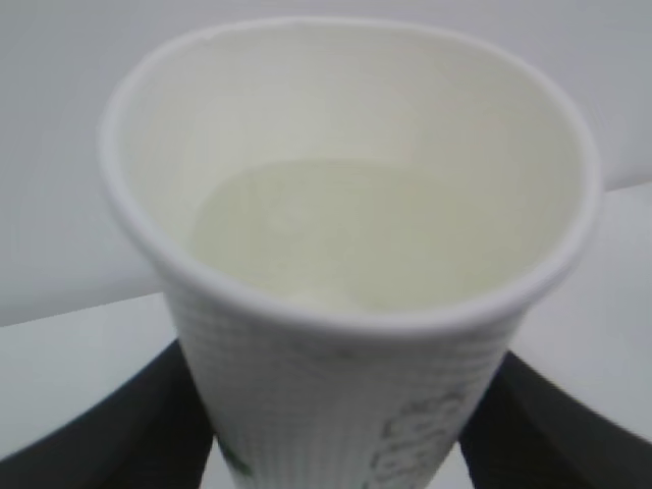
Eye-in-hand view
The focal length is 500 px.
<question>Can you measure the point at [379, 176] to the point at [646, 112] in cm?</question>
<answer>46.6</answer>
<question>How far from the point at [647, 458] is the point at [45, 224] in cm?</question>
<answer>34.8</answer>
<question>Compared with the point at [647, 458], is the point at [220, 128] closer to the camera? Yes or no?</question>
<answer>No</answer>
<question>Determine the distance from the point at [220, 128] to the point at [127, 276]. (in cm)</question>
<answer>29.5</answer>
<question>Is the separation between the point at [330, 185] and the camera under 9.6cm? Yes or no?</question>
<answer>No</answer>
<question>how far away is the point at [379, 176] from the camera in this shot
(in cm)</question>
<answer>13.2</answer>
<question>For the point at [127, 276] and the point at [646, 112], which is farther from the camera?</question>
<answer>point at [646, 112]</answer>
<question>What depth does the camera see the point at [45, 224] at in cm?</question>
<answer>33.0</answer>
